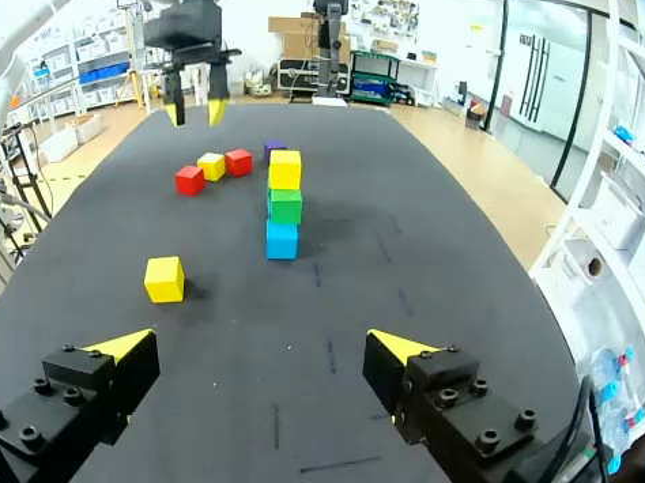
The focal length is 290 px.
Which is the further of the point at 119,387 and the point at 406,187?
the point at 406,187

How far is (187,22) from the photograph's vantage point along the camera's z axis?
0.227 meters

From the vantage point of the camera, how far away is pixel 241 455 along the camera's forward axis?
0.494ft

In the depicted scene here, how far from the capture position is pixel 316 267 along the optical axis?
0.295m

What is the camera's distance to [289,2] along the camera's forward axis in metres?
2.970

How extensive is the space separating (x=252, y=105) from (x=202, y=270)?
0.595 meters

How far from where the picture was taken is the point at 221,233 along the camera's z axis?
1.029 ft

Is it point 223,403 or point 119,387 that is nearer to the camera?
point 119,387

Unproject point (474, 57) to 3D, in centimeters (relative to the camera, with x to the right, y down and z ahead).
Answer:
(267.7, -292.4, 354.9)

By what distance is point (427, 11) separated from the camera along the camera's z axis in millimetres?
3309

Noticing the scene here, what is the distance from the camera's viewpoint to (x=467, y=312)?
27.2 cm

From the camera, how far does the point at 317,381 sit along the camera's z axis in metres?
0.204

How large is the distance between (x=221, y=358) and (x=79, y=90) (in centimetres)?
514.1

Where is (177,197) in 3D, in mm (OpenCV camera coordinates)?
(-197, -60, 355)

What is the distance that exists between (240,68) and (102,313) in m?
4.259

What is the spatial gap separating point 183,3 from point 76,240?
0.338 meters

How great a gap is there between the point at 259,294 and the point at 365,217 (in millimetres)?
179

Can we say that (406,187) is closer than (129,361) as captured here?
No

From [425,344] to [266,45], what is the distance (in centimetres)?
430.7

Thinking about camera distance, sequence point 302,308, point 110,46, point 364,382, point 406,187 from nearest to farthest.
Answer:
1. point 364,382
2. point 302,308
3. point 406,187
4. point 110,46

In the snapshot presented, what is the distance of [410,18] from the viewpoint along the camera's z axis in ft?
11.177

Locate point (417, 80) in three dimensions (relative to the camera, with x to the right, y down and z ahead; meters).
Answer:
(1.712, -2.648, 4.139)

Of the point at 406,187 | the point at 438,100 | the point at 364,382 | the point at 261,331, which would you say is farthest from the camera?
the point at 438,100
